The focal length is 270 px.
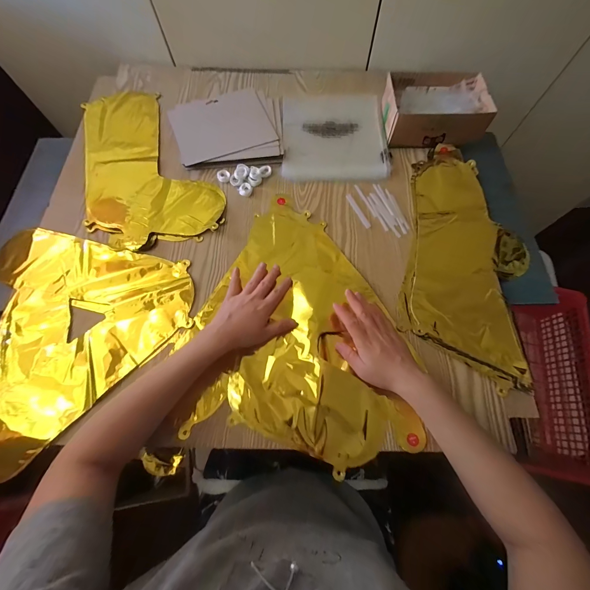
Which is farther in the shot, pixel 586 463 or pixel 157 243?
pixel 586 463

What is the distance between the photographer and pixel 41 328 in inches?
16.66

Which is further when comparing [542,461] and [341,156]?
[542,461]

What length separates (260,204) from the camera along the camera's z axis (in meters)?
0.511

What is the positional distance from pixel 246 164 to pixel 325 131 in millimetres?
188

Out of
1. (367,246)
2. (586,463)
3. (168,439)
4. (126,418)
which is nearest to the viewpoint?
(126,418)

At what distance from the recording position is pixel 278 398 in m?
0.383

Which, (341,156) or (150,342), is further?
(341,156)

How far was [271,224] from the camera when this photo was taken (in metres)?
0.494

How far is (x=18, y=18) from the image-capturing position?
29.06 inches

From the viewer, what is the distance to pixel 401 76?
549 millimetres

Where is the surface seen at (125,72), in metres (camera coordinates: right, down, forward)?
(-0.403, -0.529, 0.649)

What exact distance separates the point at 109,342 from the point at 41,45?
1000 mm

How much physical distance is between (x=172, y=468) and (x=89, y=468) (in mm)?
706

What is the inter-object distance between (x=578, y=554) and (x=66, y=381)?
2.082 ft

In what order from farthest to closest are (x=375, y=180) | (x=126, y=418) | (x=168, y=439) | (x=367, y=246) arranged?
(x=375, y=180) > (x=367, y=246) > (x=168, y=439) > (x=126, y=418)

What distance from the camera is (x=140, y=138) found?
576mm

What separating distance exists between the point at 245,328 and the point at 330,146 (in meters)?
0.420

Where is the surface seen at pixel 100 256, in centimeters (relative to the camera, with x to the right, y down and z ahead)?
(-33.5, -6.7, 46.9)

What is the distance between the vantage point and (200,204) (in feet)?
1.671

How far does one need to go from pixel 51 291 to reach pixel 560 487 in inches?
45.55

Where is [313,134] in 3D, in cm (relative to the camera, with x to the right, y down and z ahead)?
(3.9, -33.7, 57.4)

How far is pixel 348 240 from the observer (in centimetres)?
48.4
